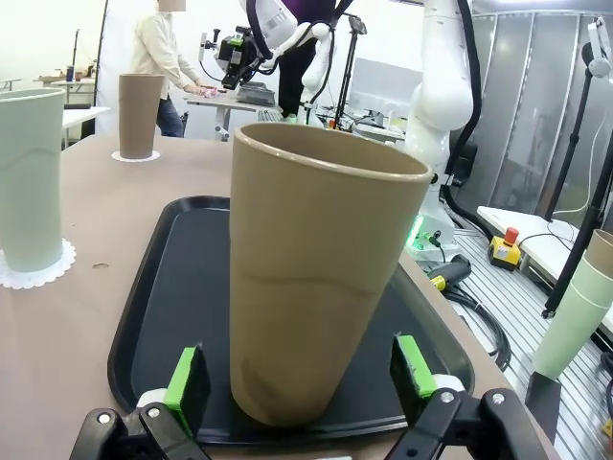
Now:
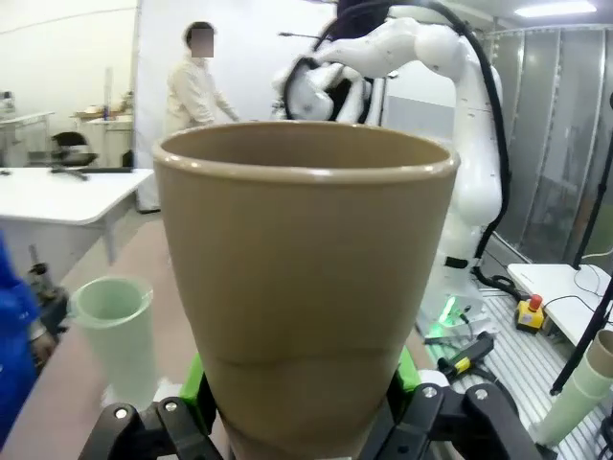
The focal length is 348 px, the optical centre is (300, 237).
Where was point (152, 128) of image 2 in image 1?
[114, 88]
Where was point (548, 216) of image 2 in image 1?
[512, 197]
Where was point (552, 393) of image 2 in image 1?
[545, 315]
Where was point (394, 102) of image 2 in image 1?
[362, 63]
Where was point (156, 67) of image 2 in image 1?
[124, 27]
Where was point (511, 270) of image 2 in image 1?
[482, 211]
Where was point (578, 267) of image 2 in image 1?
[551, 220]
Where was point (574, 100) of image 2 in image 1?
[544, 82]
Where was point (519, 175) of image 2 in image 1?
[484, 155]
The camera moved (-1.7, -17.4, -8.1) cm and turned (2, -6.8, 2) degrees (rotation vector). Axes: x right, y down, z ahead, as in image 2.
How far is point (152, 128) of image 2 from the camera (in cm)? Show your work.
In image 1: (114, 88)
Lens distortion: too large to triangulate
Depth ~ 285.4 cm
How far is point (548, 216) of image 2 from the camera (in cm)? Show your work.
In image 1: (512, 197)
Lens distortion: too large to triangulate
Depth ~ 256.3 cm
